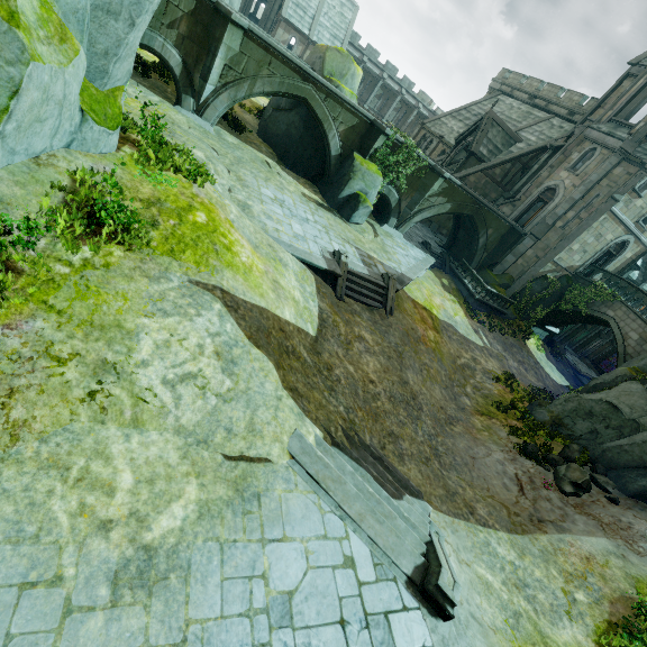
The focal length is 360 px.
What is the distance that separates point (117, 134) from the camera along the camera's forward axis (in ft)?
30.8

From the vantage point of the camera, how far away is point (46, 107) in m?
7.02

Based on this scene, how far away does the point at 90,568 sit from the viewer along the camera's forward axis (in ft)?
14.1

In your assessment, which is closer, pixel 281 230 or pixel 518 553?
pixel 518 553

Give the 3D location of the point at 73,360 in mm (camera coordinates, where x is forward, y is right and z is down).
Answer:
(5635, -4042, 591)

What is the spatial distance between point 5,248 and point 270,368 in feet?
16.9

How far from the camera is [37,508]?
4.39 metres

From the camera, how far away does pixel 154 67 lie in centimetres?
2012

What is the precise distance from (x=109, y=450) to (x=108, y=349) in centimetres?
173

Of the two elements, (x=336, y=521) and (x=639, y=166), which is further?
(x=639, y=166)

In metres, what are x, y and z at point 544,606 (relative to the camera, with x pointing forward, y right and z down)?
(9.05, 5.48, 7.05)

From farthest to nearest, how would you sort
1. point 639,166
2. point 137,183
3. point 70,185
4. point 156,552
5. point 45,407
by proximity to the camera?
1. point 639,166
2. point 137,183
3. point 70,185
4. point 45,407
5. point 156,552

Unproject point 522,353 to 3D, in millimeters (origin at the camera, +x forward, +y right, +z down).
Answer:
(27300, 14765, 2234)

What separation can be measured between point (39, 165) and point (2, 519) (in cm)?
687

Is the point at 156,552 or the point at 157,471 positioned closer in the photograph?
the point at 156,552

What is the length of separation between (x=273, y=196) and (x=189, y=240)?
9.62 m

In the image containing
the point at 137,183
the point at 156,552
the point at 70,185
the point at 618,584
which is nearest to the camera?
the point at 156,552

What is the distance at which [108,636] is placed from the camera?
3.97 m

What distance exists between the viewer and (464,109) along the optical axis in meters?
42.0

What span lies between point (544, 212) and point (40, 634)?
3484 cm

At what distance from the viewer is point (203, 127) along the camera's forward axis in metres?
18.8

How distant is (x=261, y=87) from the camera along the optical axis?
60.4 feet

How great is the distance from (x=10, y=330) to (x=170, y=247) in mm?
3769
